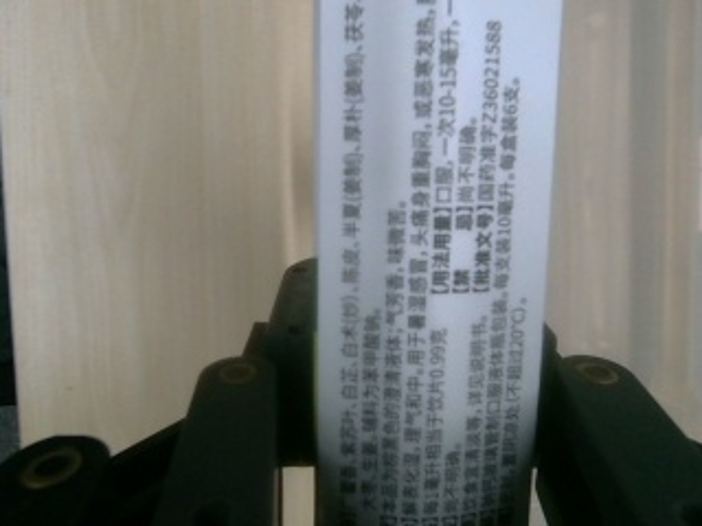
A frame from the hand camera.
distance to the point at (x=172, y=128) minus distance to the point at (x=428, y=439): 199 mm
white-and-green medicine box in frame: true
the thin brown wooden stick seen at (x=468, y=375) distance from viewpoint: not in view
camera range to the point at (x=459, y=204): 62 mm
